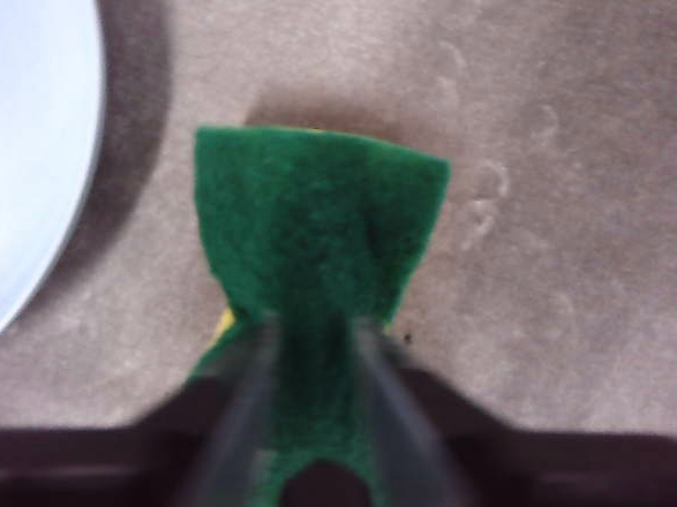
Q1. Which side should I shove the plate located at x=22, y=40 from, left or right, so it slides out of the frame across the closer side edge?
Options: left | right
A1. right

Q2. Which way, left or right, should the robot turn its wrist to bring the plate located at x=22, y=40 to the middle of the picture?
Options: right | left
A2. left

